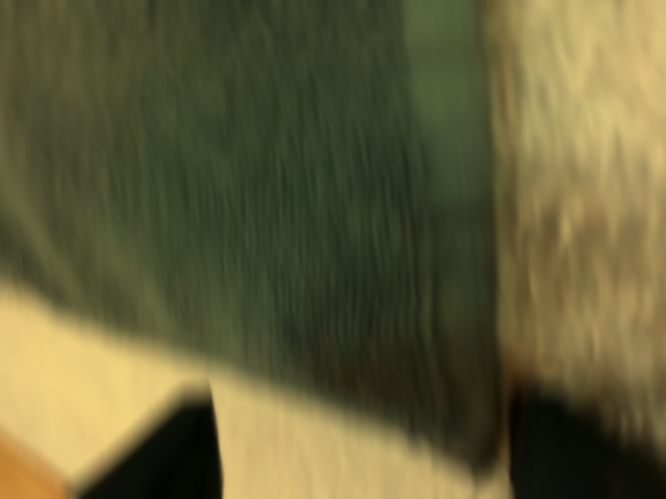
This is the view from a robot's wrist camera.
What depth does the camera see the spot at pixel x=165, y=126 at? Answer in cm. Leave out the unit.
14.8
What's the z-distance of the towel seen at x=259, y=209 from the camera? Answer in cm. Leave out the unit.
14.0
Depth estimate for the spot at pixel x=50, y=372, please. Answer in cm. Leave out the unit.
25.9
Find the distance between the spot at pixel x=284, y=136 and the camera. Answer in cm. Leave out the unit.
12.4
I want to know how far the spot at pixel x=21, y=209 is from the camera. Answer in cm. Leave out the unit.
21.4
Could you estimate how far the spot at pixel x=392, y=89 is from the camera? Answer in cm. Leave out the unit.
10.3
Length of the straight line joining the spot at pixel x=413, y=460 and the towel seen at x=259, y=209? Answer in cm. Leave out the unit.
6.6
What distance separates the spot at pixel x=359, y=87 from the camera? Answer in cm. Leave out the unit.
10.8
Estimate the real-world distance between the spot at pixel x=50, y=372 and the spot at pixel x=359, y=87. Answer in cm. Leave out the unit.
20.8
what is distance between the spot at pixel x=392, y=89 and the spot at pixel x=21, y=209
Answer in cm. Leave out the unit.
16.0
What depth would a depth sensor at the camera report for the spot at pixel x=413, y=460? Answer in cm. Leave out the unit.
14.4
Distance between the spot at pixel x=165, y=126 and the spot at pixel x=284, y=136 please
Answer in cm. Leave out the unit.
3.9
